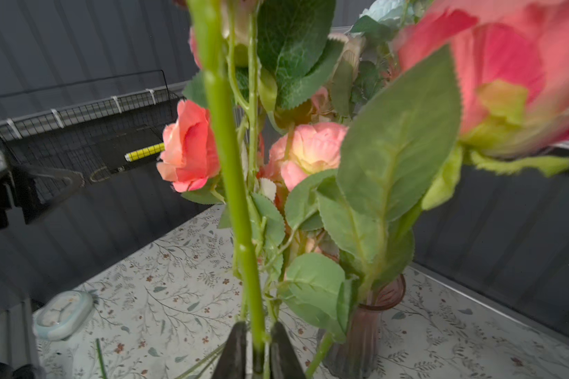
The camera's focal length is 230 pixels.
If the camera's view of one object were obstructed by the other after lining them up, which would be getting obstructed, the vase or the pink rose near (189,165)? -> The vase.
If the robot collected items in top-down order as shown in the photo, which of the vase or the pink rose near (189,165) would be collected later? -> The vase.
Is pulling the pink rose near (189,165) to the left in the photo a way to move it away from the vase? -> Yes.
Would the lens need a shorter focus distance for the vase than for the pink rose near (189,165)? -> No.
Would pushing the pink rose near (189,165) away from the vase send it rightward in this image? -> No.
